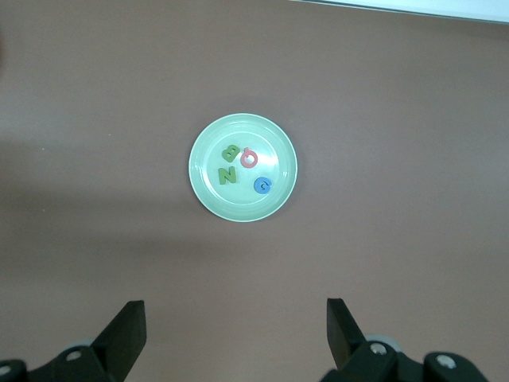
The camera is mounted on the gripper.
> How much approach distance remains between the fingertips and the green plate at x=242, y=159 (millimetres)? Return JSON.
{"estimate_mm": 427}
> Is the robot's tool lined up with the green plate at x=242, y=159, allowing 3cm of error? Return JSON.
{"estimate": false}
